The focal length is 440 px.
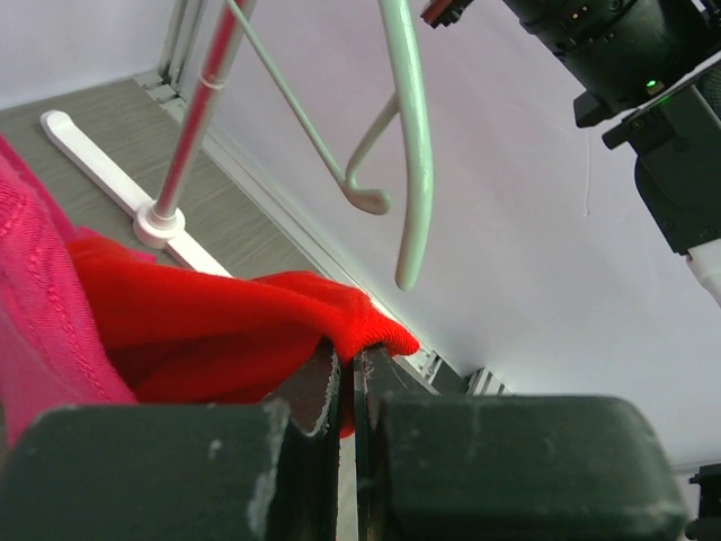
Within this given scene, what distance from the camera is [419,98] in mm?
158

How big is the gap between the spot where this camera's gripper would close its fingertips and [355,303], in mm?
24

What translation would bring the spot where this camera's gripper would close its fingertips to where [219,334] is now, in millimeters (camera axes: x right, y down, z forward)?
(-45, 3, 1)

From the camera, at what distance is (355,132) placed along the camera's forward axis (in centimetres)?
63.6

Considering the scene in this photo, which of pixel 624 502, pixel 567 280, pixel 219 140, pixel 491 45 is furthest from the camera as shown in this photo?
pixel 219 140

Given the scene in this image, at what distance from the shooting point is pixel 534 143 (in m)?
0.53

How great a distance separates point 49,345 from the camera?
0.13m

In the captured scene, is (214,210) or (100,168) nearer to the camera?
(100,168)

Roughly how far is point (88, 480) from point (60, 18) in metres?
0.67

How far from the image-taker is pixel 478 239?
2.082 ft

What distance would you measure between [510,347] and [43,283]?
68.5 cm

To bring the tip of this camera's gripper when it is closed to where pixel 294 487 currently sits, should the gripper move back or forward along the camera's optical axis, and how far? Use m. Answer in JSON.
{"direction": "back", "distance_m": 0.108}

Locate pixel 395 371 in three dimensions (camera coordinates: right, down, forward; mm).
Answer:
(8, 22, 99)

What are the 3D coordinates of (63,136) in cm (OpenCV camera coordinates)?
(-36.6, -16.7, 53.7)

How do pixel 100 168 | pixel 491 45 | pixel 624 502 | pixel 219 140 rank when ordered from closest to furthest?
pixel 624 502 < pixel 491 45 < pixel 100 168 < pixel 219 140

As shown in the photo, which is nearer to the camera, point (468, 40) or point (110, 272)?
point (110, 272)

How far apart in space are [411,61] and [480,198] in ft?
1.53

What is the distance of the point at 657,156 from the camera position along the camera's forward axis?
0.693ft

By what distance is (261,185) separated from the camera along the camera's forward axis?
712 millimetres

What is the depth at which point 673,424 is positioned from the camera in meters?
0.64

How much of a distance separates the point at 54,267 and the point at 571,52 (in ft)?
0.80

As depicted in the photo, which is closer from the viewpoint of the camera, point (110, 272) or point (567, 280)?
point (110, 272)

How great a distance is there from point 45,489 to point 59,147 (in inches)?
25.46

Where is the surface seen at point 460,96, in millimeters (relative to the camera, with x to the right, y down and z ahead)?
(121, -217, 541)

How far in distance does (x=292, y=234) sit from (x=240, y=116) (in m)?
0.22

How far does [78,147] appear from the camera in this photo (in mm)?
541

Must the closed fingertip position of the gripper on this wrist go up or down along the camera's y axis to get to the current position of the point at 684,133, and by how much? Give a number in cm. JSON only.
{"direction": "up", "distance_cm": 8.2}
